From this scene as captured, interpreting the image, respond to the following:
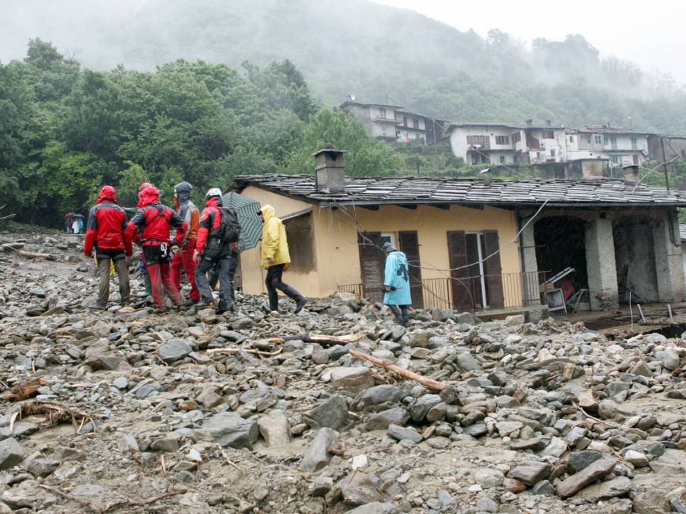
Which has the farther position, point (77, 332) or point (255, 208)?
point (255, 208)

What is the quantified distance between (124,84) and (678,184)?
139 feet

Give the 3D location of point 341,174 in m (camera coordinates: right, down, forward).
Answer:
(-0.03, -1.89, 14.63)

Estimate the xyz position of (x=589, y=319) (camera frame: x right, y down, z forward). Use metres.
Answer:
(6.28, 1.59, 16.23)

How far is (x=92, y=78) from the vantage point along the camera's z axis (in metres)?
33.0

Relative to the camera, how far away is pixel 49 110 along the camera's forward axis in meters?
36.2

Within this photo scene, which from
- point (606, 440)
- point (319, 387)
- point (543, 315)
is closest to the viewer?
point (606, 440)

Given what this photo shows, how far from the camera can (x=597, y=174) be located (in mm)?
49926

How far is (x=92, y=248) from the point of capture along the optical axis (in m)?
9.25

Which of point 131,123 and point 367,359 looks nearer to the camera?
point 367,359

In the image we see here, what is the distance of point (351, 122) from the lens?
4209 centimetres

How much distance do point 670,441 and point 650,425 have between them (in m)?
0.33

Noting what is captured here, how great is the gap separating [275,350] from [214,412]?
6.50 ft

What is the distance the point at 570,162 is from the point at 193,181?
112 feet

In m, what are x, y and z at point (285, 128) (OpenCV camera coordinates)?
(-3.75, -8.38, 41.58)

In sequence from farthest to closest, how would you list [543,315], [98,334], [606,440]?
[543,315] → [98,334] → [606,440]

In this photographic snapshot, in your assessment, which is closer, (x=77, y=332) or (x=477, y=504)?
(x=477, y=504)

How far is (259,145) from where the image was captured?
39.6 meters

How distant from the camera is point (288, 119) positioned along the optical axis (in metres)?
42.7

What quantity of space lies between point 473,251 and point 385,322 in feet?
21.9

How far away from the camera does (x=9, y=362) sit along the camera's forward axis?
7080 mm

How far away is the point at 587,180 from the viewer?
71.8 feet

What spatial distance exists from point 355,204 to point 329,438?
28.7 feet
